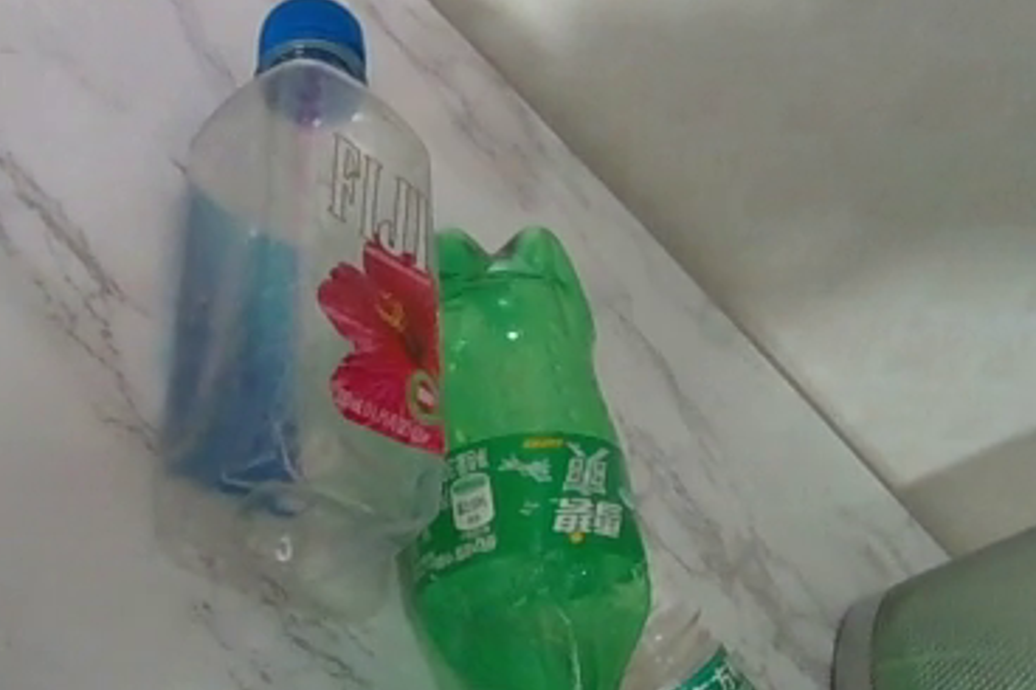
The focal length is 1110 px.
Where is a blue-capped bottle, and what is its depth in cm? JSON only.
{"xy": [299, 443], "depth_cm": 22.3}
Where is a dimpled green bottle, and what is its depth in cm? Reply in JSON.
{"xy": [525, 578], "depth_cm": 26.7}
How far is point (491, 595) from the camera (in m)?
0.269
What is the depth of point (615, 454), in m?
0.289
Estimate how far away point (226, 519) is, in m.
0.265
